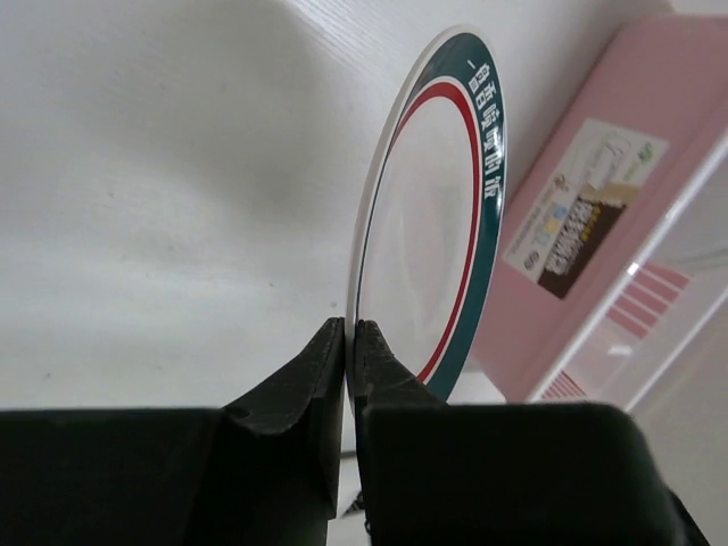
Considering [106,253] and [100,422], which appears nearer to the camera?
[100,422]

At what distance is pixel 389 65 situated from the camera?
1.007 ft

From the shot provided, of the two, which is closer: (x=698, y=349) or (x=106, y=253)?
(x=106, y=253)

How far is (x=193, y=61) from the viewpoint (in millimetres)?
244

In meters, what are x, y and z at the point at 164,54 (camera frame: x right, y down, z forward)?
(-0.108, -0.120, 0.235)

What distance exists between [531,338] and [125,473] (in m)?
0.405

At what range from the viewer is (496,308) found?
0.437 metres

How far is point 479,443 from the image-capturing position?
0.105ft

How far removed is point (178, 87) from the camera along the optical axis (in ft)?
0.809

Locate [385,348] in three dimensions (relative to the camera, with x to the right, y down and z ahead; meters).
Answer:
(0.004, 0.017, 0.112)

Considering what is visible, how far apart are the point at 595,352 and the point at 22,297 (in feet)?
2.059

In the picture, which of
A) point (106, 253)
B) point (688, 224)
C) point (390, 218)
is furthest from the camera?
point (688, 224)

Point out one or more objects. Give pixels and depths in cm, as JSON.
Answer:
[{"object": "green-banded plate", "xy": [438, 228], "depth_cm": 19.5}]

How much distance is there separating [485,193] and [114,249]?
22.6cm

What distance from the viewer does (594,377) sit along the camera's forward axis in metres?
0.604

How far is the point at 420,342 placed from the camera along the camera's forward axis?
210mm

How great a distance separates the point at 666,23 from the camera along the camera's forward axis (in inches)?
14.54

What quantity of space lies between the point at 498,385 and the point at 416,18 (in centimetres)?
31.2
